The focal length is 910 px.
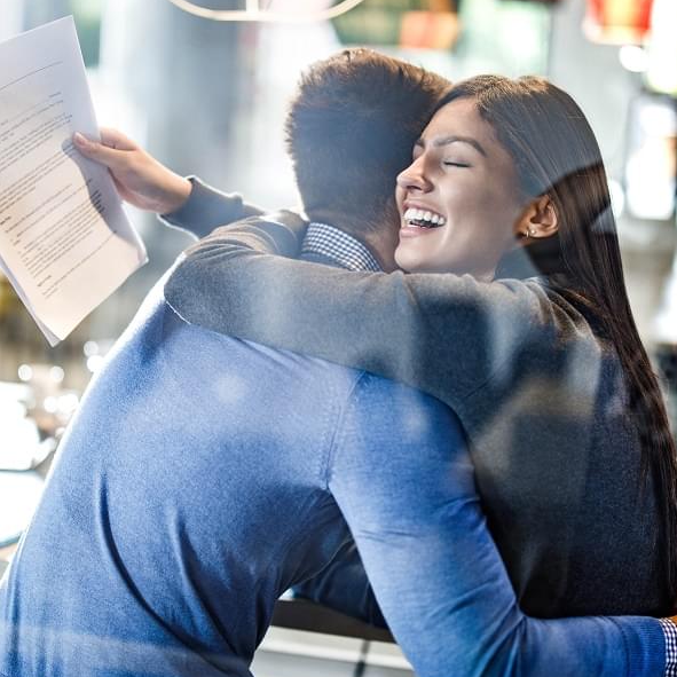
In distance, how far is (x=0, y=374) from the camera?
2.35 m

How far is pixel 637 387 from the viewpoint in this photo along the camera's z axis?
35.5 inches

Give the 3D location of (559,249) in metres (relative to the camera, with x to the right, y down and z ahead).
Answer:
(0.21, -0.09, 0.87)

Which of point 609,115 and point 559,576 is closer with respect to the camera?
point 559,576

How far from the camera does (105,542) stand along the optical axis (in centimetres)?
93

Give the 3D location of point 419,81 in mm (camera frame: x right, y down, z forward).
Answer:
(85, -267, 944)

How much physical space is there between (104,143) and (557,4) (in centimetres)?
111

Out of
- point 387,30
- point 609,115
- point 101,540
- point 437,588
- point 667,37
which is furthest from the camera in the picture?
point 667,37

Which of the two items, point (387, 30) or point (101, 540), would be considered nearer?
point (101, 540)

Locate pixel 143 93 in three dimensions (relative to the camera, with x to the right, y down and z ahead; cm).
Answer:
(-45, -56, 208)

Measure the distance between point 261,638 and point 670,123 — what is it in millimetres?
3819

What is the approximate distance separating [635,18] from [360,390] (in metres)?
1.43

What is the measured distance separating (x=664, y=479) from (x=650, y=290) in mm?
1557

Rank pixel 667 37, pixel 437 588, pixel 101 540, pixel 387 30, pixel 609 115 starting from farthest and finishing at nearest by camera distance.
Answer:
pixel 667 37 → pixel 387 30 → pixel 609 115 → pixel 101 540 → pixel 437 588

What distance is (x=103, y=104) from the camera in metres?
1.23

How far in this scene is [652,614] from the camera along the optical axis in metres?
0.89

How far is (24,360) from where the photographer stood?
3.08 m

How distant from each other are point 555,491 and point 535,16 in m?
1.12

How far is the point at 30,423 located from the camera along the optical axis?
167cm

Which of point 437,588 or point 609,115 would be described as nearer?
point 437,588

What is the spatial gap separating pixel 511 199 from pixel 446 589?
0.36 metres

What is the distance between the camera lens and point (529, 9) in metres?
1.72

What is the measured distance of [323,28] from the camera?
4.94ft
